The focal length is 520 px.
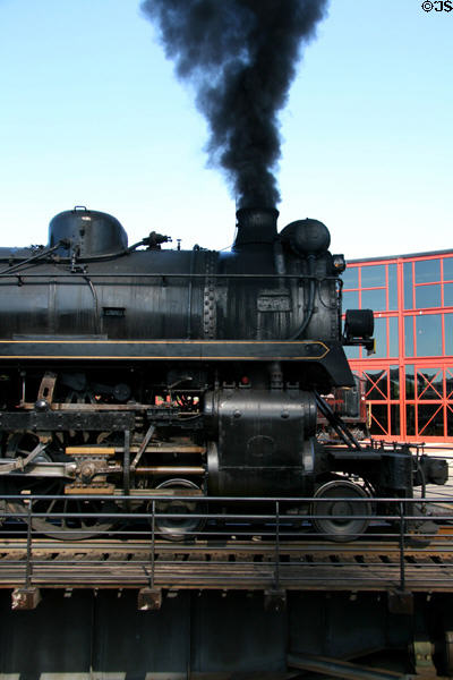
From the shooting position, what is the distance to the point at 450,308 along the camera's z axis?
25859 mm

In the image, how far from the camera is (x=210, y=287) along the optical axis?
750 cm

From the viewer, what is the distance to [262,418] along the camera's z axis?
22.1ft

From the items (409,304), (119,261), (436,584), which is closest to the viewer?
(436,584)

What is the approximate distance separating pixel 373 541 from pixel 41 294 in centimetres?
578

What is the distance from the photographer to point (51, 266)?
7.87m

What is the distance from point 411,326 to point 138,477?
2208 centimetres

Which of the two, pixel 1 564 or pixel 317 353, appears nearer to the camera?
pixel 1 564

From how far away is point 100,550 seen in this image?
5.95 metres

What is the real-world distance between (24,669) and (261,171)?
7843 mm

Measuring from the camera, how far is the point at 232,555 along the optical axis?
6.43 m

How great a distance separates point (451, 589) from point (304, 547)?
167 cm

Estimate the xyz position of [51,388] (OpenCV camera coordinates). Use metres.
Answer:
(-2.38, 0.66, 7.12)

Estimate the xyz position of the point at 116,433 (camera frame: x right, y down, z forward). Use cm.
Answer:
(-155, 131, 735)

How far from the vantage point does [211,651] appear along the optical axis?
5.93 m

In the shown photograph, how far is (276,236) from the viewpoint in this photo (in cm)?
803

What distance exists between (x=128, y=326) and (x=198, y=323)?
1.02 m

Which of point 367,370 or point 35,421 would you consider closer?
point 35,421

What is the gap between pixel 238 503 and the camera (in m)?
6.70

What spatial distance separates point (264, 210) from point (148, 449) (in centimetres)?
405

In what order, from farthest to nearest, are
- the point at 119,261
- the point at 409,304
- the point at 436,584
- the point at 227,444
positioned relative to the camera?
the point at 409,304
the point at 119,261
the point at 227,444
the point at 436,584

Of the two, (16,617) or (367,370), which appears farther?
(367,370)

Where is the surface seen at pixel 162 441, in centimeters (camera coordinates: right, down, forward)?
(-91, 144, 740)
